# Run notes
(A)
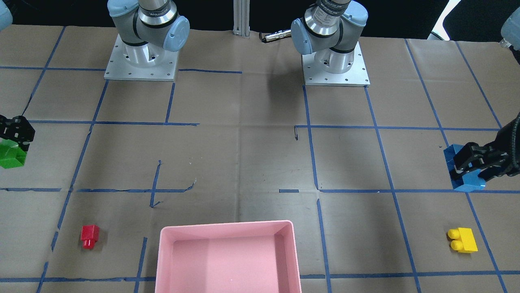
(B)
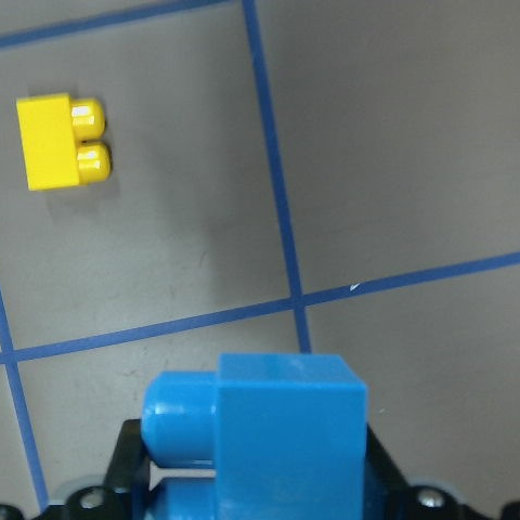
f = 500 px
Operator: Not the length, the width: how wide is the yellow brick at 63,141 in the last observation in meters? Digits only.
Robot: 0.060
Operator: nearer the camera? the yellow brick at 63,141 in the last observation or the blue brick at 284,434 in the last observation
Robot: blue brick
